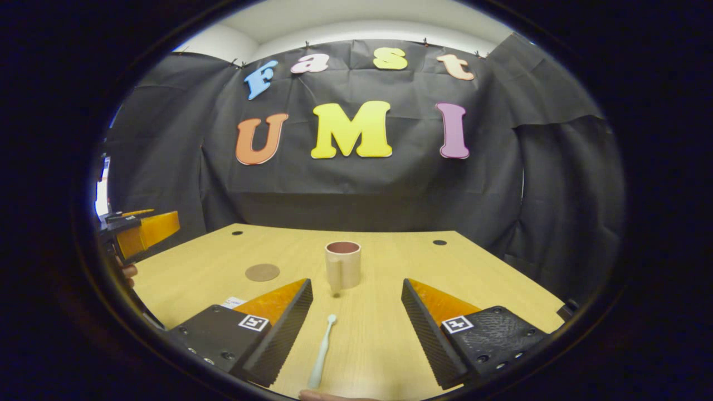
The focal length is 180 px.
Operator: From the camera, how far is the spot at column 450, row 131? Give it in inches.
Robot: 26.3 in
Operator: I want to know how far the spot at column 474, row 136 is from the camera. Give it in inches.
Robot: 25.9 in
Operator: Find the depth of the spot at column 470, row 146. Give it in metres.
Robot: 0.672 m
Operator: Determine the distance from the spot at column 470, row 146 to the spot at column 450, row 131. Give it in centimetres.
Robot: 12.4 cm
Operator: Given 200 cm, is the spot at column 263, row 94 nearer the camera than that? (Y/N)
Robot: Y
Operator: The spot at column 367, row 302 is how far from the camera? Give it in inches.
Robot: 12.6 in
